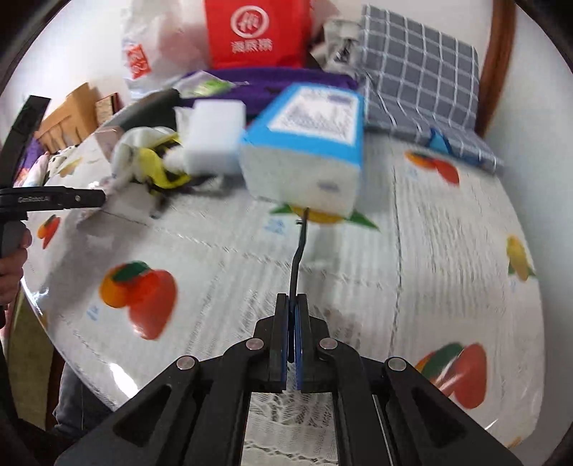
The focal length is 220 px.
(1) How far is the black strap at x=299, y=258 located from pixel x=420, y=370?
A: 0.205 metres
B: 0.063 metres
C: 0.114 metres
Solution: C
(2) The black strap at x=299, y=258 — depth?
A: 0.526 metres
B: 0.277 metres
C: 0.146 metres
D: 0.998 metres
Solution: C
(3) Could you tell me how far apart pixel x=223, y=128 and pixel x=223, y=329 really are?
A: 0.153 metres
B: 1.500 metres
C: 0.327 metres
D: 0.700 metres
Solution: A
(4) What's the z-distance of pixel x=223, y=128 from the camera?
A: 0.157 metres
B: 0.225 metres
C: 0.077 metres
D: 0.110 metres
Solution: A
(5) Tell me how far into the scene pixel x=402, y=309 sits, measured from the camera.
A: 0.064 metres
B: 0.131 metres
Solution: B
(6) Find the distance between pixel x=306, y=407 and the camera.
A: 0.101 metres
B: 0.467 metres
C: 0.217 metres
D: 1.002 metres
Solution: A
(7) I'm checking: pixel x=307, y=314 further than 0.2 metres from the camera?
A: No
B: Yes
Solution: A
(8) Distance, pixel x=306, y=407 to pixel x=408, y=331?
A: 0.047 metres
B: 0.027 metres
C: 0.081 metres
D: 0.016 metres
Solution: C
